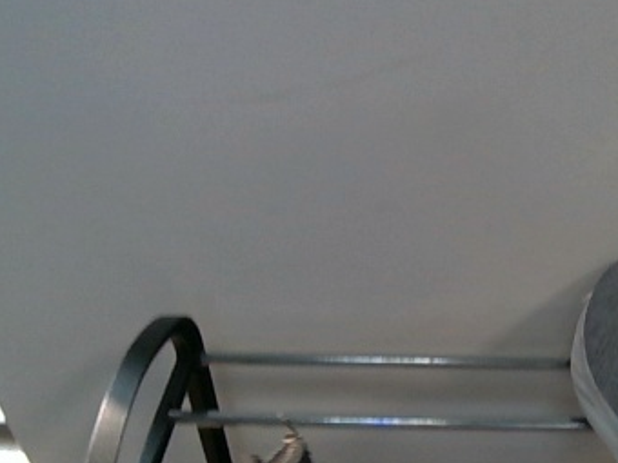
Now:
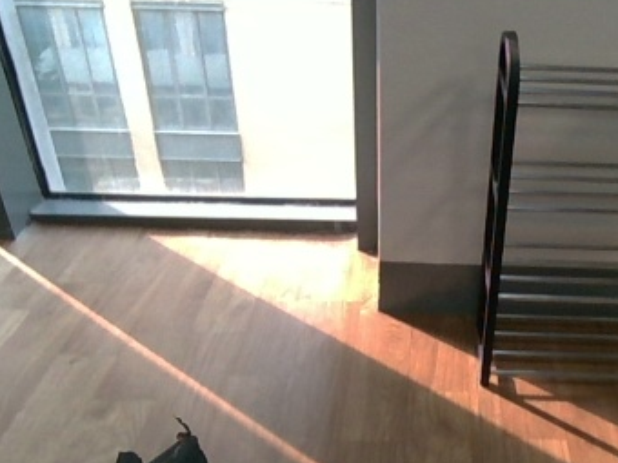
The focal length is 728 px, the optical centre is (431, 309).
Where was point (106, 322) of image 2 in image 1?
hidden
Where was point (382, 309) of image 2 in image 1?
hidden
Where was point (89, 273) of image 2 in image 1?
hidden
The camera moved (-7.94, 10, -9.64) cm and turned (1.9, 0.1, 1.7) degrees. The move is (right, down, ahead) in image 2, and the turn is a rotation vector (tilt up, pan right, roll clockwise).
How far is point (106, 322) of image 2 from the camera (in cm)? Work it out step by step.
In image 1: hidden, so can't triangulate
Depth: about 132.7 cm
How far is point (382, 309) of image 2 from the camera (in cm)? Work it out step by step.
In image 1: hidden, so can't triangulate
Depth: about 135.7 cm
